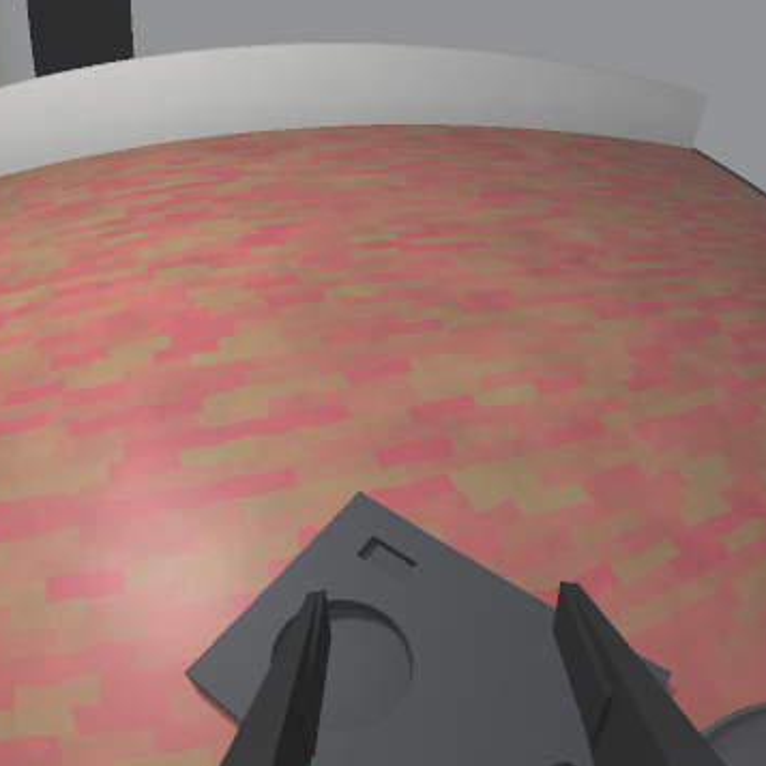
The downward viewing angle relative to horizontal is 43°.
